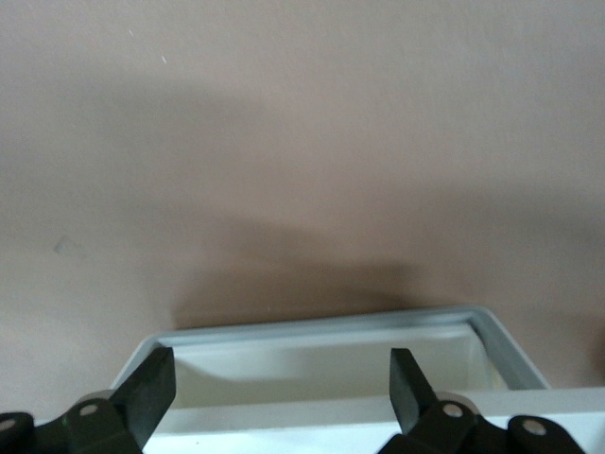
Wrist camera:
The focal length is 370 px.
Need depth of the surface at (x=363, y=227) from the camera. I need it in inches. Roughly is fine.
11 in

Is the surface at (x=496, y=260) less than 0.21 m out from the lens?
No

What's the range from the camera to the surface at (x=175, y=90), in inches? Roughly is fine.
10 in

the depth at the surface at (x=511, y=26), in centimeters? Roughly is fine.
22 cm

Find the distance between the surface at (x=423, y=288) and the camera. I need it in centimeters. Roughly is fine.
29 cm

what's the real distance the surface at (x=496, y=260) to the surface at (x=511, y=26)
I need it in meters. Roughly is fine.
0.16 m

